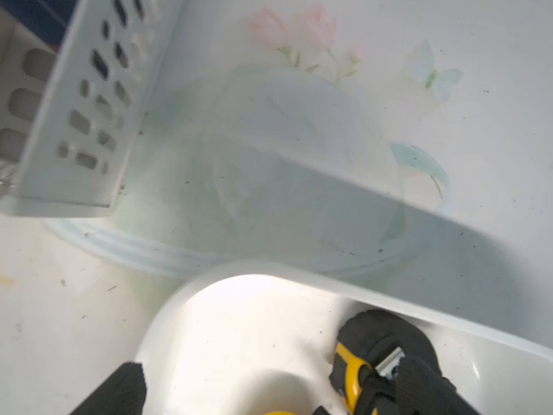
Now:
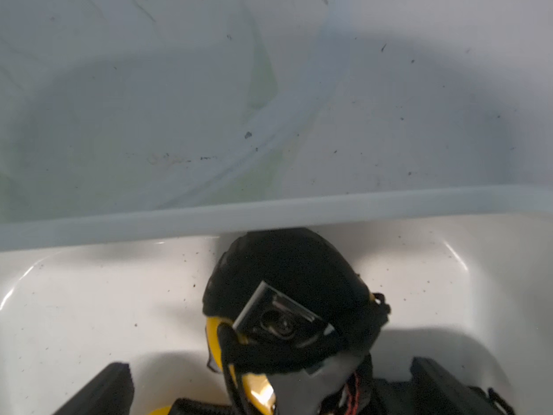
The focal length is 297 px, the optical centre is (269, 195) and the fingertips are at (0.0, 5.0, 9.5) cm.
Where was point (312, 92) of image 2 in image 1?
[420, 241]
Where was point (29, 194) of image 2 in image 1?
[241, 232]
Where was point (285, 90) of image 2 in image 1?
[407, 234]
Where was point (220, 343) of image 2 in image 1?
[359, 378]
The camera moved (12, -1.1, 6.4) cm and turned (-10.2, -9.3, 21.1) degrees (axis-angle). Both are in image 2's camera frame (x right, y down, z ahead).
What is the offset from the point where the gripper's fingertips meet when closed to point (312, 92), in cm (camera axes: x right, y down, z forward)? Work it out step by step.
In image 1: (420, 241)
Lens distortion: small
With the camera's turn undone = (420, 241) rotated by (10.2, 9.3, -21.1) degrees = (484, 118)
Disparity in x = 484 - 312 = 172 px
Pixels from centre = 484 - 269 = 215 px
Depth = (focal length · move right - pixels from centre · move ahead) / disparity = (297 · 12 - 215 · 6.4) / 172 = (3564 - 1376) / 172 = 2188 / 172 = 12.7 cm
Right of the camera ≈ 1.8 cm
Down from the camera ≈ -4.2 cm
From the fingertips = (right, down, depth) - fingertips = (1.8, -4.2, 12.7) - (0.0, 5.0, 9.5) = (1.8, -9.2, 3.2) cm
Would closing now pinch that exact spot? no
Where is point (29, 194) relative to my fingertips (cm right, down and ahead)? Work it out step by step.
In image 1: (241, 232)
Lens distortion: small
With the camera's turn undone = (241, 232) rotated by (10.2, 9.3, -21.1) degrees = (294, 179)
Disparity in x = 294 - 29 = 265 px
Pixels from centre = 294 - 269 = 25 px
Depth = (focal length · move right - pixels from centre · move ahead) / disparity = (297 · 12 - 25 · 6.4) / 265 = (3564 - 160) / 265 = 3404 / 265 = 12.8 cm
Right of the camera = (x - centre x) · depth / focal length = (29 - 269) · 12.8 / 297 = -10.3 cm
Down from the camera = (y - centre y) · depth / focal length = (194 - 195) · 12.8 / 297 = 0.0 cm
From the fingertips = (right, down, depth) - fingertips = (-10.3, 0.0, 12.8) - (0.0, 5.0, 9.5) = (-10.3, -5.0, 3.3) cm
Would closing now pinch that exact spot? no
